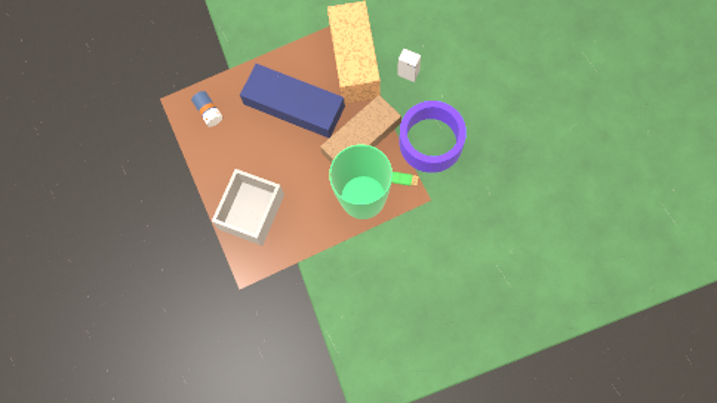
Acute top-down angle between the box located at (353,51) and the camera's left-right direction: 81°
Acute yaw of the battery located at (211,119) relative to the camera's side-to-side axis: 56°
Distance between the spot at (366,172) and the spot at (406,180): 60 mm
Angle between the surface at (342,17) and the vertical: 90°
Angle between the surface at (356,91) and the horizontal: 89°
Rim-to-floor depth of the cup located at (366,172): 112 mm
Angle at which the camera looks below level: 74°
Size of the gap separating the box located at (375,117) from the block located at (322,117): 8 mm
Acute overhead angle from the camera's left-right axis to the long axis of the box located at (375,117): 43°
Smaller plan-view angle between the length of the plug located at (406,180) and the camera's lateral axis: 10°
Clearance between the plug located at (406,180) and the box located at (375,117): 47 mm
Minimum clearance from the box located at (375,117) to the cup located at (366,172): 9 mm
